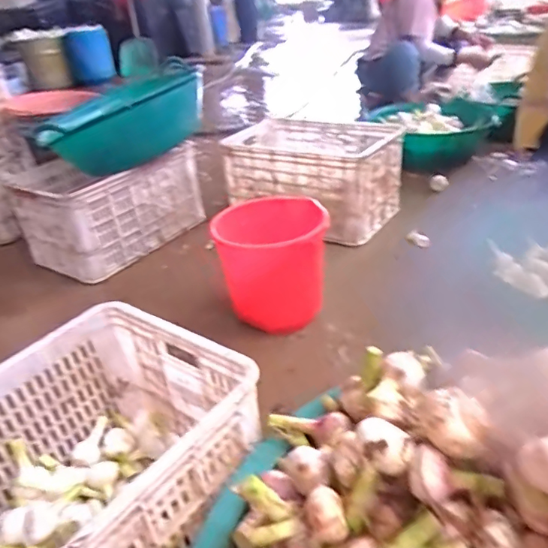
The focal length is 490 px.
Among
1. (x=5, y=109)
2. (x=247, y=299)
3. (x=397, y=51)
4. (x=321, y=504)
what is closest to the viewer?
(x=321, y=504)

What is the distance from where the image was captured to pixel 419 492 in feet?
1.450

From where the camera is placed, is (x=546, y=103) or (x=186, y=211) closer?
(x=546, y=103)

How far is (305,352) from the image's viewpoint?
116.4 cm

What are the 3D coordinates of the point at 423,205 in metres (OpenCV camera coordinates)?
(0.550, -0.252, 1.794)

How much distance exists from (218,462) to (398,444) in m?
0.292

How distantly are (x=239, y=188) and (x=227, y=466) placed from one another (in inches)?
49.10

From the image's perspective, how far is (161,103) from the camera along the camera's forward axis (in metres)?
1.457

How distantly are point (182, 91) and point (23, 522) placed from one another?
1.185 m

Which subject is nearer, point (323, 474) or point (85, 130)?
point (323, 474)

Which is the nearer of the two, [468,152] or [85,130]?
[85,130]

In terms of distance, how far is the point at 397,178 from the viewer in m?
1.643

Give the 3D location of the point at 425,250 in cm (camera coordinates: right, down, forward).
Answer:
(46.5, -7.3, 150.4)

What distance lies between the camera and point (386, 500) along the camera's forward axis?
479 mm

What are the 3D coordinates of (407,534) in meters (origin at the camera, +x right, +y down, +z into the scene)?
(0.118, 0.229, 0.431)

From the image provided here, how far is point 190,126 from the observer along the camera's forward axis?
5.293 feet

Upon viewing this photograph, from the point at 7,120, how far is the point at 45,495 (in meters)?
1.703

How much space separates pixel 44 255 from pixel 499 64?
2.303 m

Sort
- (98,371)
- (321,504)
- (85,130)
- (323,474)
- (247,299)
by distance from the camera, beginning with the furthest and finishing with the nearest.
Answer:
(85,130), (247,299), (98,371), (323,474), (321,504)

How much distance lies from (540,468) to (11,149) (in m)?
2.083

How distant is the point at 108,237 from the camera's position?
5.003 feet

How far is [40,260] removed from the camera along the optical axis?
171.1 centimetres

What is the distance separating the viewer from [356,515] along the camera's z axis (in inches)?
18.87
